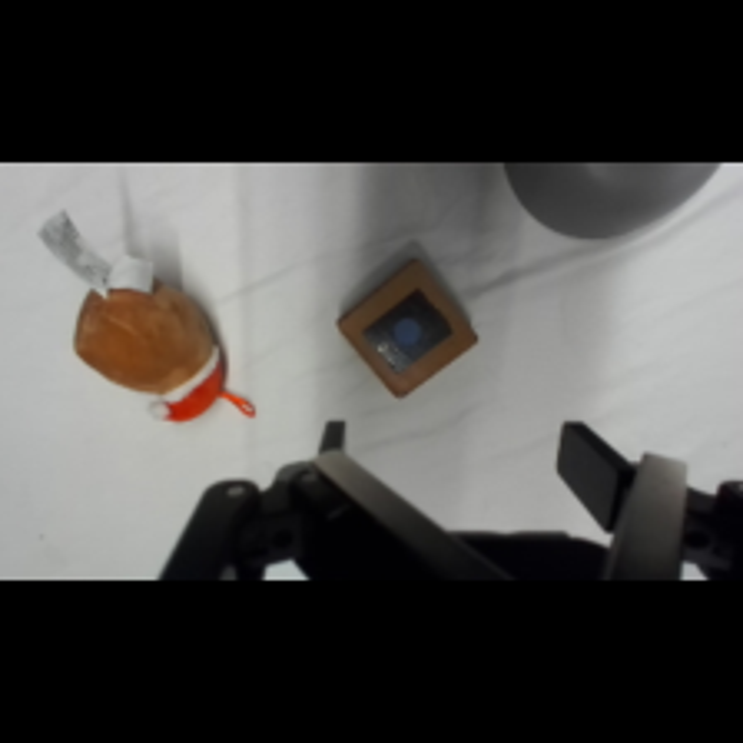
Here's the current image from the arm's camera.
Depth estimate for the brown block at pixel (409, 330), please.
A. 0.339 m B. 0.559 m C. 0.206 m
A.
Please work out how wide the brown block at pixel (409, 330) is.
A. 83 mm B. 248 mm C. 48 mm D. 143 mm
A.
